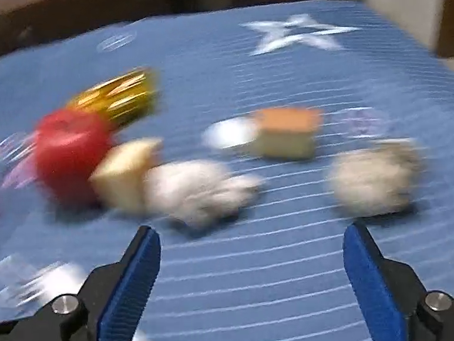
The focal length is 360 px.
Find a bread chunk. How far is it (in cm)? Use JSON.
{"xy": [127, 167], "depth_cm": 21.6}
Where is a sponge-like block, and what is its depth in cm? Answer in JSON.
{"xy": [287, 132], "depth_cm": 25.8}
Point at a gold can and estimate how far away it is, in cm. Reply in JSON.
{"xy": [117, 97], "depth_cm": 32.2}
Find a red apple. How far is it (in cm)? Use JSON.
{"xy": [71, 150], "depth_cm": 22.1}
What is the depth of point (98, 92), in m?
0.319
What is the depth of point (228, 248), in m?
0.215
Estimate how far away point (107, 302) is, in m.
0.075
